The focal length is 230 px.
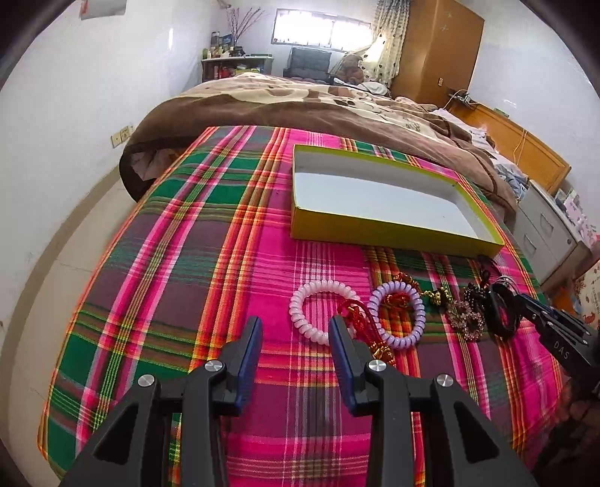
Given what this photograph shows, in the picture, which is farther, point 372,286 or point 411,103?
point 411,103

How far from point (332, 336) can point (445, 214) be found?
28.4cm

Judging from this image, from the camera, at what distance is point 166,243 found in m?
0.183

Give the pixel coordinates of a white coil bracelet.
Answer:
[319, 311]

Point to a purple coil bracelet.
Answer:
(401, 318)

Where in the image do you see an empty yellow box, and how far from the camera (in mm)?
(394,227), 191 mm

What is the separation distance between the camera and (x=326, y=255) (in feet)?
0.652

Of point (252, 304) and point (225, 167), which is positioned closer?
point (252, 304)

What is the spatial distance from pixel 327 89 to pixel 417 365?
4.965 ft

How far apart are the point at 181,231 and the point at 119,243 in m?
0.067

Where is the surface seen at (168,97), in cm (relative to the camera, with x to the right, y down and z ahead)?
(-112.2, -143.2, 138.0)

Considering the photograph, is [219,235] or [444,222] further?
[444,222]

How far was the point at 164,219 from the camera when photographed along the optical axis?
7.88 inches

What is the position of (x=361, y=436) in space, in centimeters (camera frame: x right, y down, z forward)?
(3.9, 10.7, 10.7)

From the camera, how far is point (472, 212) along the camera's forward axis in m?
0.274

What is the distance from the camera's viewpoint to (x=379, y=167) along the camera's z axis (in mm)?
298

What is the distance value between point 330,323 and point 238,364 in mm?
49

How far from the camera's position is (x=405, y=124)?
907 mm

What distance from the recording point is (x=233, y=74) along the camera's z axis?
1830mm

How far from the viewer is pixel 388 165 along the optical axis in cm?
29.6
